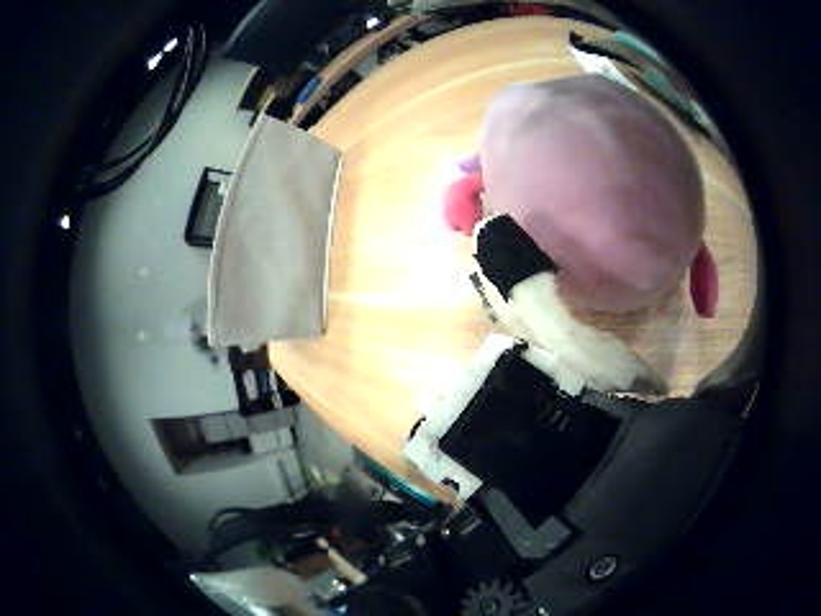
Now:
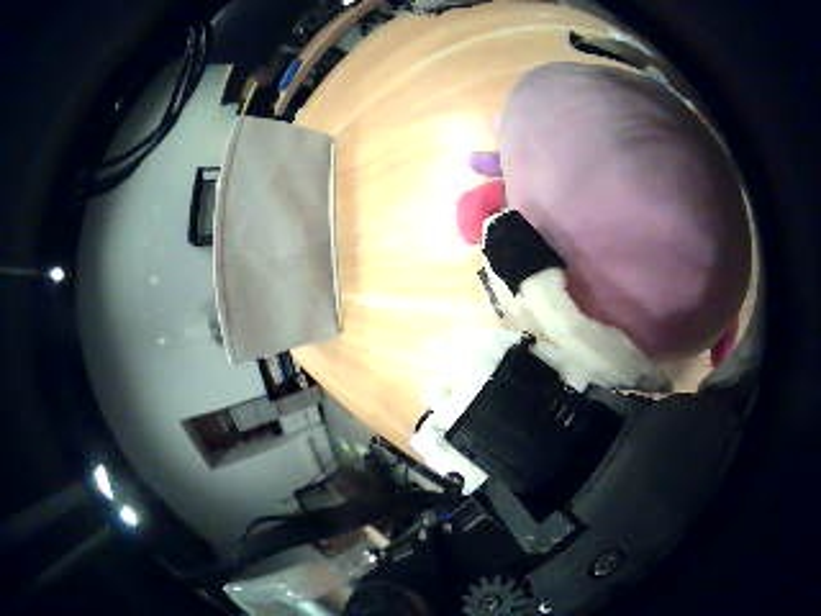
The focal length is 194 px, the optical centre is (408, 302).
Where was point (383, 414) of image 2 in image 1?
[365, 422]
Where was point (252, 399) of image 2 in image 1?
[224, 411]
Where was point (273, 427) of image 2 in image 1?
[242, 444]
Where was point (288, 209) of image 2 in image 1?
[293, 206]
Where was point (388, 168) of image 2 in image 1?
[389, 178]
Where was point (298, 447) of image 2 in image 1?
[268, 468]
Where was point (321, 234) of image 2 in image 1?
[319, 235]
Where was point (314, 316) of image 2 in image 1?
[301, 310]
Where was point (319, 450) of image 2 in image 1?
[289, 474]
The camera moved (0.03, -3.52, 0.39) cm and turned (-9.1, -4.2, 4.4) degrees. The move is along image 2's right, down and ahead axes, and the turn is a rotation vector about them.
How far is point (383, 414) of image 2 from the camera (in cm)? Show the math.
Match in image 1: (365, 422)
Lens distortion: too large to triangulate
Depth by eye ≈ 24.5 cm
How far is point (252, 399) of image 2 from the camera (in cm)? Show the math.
Match in image 1: (224, 411)
Lens distortion: too large to triangulate
Depth by eye ≈ 191.0 cm
